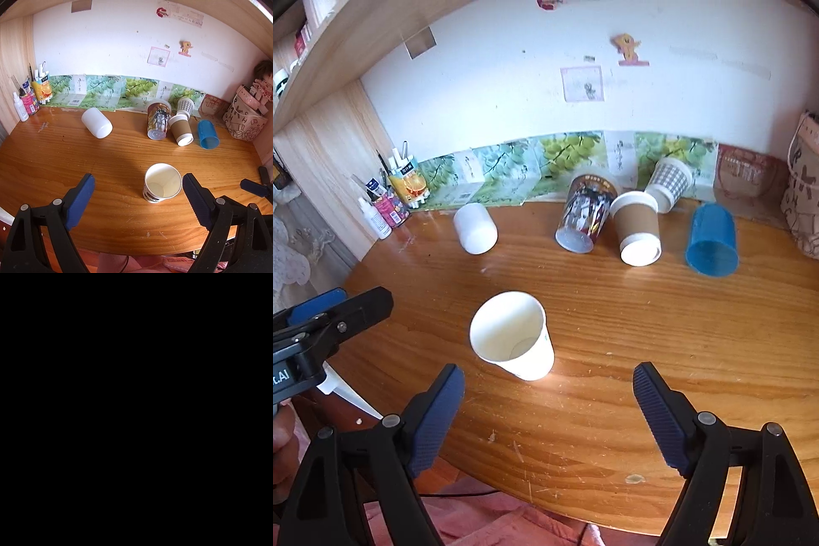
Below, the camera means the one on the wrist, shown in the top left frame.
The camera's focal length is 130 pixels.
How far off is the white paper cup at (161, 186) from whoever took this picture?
Somewhere near 288 mm.
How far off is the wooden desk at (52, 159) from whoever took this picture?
Somewhere near 301 mm.
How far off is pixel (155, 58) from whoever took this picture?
Somewhere near 406 mm.
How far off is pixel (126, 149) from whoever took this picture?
Somewhere near 360 mm.
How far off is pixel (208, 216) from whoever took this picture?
Somewhere near 59 mm.
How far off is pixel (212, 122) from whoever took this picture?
Somewhere near 511 mm.
